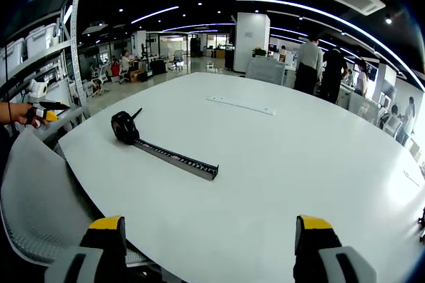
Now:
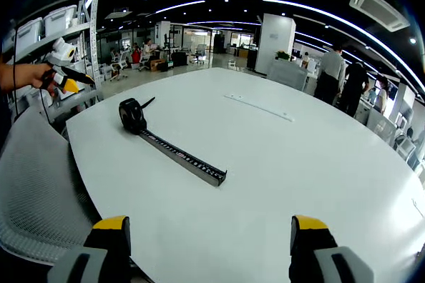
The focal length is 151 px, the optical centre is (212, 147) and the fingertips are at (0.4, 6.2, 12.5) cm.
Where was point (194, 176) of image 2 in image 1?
[190, 174]
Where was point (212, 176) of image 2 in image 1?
[206, 172]
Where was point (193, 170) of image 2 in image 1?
[188, 169]
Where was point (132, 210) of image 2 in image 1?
[134, 214]
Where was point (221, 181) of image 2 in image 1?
[215, 175]
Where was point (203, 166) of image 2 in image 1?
[197, 164]
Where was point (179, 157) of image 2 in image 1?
[173, 159]
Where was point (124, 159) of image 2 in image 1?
[122, 168]
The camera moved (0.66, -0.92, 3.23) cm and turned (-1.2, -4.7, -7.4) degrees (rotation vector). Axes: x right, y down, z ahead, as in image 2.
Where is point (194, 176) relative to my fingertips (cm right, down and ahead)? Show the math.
Match in image 1: (190, 174)
Lens distortion: small
Without the rotation = (190, 174) rotated by (1.2, 4.7, 7.4) degrees = (200, 168)
Parallax in y = 168 - 176 = -8 px, too small to triangulate
Depth ~ 28.1 cm
Right of the camera = (x - centre x) * depth / focal length = (194 - 212) * 28.1 / 151 = -3.3 cm
Down from the camera = (y - centre y) * depth / focal length = (176 - 147) * 28.1 / 151 = 5.4 cm
Offset = (right, down, depth) - fingertips = (-3.3, 5.4, 28.1) - (0.4, 6.2, 12.5) = (-3.7, -0.8, 15.6) cm
If I closed now, would that point be between the fingertips? no
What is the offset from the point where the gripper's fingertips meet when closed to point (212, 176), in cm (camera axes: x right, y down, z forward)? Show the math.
Match in image 1: (206, 172)
Lens distortion: small
Without the rotation = (206, 172) rotated by (1.2, 4.7, 7.4) degrees = (215, 169)
Parallax in y = 169 - 176 = -7 px, too small to triangulate
Depth ~ 26.2 cm
Right of the camera = (x - centre x) * depth / focal length = (212 - 212) * 26.2 / 151 = 0.0 cm
Down from the camera = (y - centre y) * depth / focal length = (176 - 147) * 26.2 / 151 = 5.0 cm
Offset = (right, down, depth) - fingertips = (0.0, 5.0, 26.2) - (0.4, 6.2, 12.5) = (-0.4, -1.2, 13.7) cm
If I closed now, would that point be between the fingertips? no
